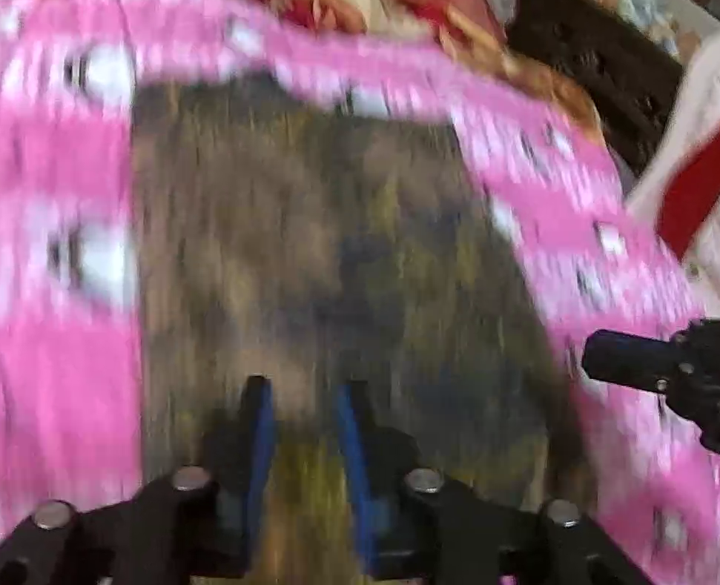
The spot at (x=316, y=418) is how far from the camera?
Approximately 6.4 inches.
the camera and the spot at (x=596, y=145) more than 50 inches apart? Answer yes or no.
No.
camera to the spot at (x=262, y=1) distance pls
Approximately 13.4 inches.
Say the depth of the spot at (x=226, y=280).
Approximately 7.2 inches.
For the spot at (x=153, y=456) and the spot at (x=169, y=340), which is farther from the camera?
The spot at (x=169, y=340).
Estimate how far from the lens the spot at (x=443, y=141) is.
Approximately 12.8 inches.
